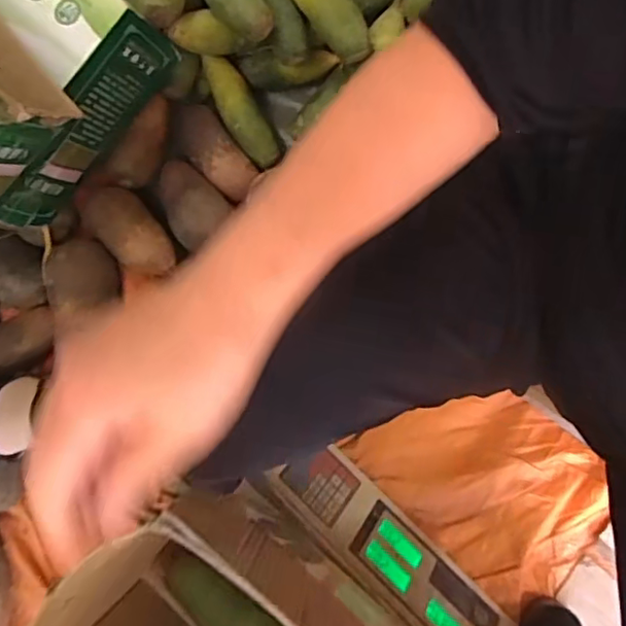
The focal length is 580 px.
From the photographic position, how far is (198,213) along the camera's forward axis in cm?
71.8

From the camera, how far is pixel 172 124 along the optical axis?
76.6 centimetres

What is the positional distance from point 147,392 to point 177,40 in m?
0.567

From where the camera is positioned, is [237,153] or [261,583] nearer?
[261,583]

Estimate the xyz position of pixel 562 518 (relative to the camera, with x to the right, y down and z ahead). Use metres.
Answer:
(0.297, 0.233, 0.719)

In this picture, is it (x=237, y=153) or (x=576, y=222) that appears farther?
(x=237, y=153)

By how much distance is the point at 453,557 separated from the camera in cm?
71.5

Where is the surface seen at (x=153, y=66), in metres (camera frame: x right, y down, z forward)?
(-0.189, -0.297, 0.656)

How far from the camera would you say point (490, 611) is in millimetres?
705

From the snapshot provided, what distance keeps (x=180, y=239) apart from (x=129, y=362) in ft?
1.716

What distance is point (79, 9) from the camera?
564 mm

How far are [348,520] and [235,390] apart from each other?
1.563 ft

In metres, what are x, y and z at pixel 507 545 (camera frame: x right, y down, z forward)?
(0.228, 0.261, 0.718)

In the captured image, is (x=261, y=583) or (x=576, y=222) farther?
(x=261, y=583)

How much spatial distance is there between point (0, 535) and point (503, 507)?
594 mm

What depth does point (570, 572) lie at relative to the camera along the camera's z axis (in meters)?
0.724

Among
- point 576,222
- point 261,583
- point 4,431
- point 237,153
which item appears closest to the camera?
point 576,222

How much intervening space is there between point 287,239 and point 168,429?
0.094 m

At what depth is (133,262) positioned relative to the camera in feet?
2.348

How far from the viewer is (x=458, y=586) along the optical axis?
0.702 m

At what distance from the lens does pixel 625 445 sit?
0.384 meters

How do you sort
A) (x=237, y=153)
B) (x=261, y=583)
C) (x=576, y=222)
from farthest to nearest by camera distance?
1. (x=237, y=153)
2. (x=261, y=583)
3. (x=576, y=222)
